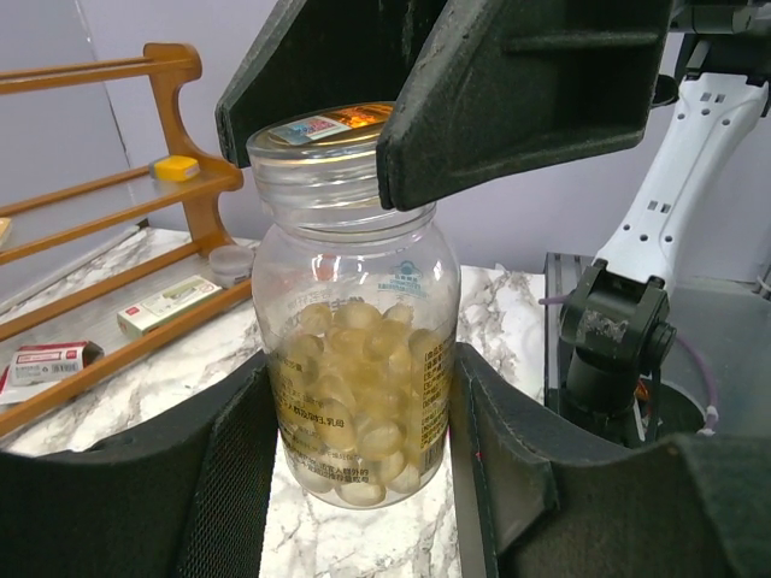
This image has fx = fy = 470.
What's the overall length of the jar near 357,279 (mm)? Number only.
96

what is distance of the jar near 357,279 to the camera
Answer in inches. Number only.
3.8

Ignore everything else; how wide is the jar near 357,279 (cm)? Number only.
4.6

